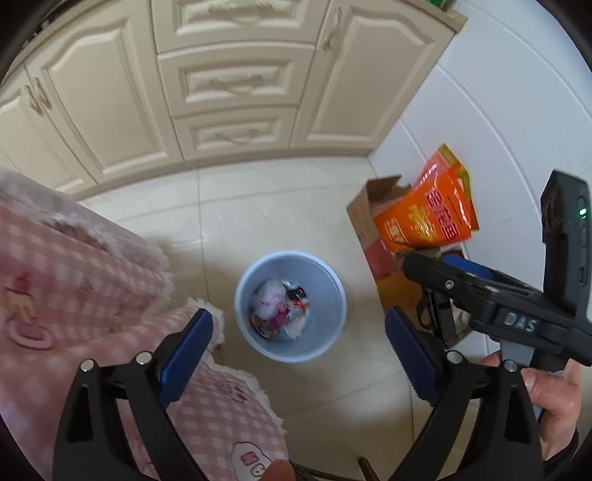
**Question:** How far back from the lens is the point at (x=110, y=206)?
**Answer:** I'd say 704 millimetres.

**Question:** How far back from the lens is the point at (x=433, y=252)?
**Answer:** I'd say 675 millimetres.

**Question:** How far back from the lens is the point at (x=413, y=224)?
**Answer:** I'd say 664 millimetres.

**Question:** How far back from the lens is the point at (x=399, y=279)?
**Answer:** I'd say 673 millimetres.

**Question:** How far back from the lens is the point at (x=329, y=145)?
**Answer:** I'd say 867 millimetres.

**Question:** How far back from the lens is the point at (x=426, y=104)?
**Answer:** I'd say 587 millimetres.

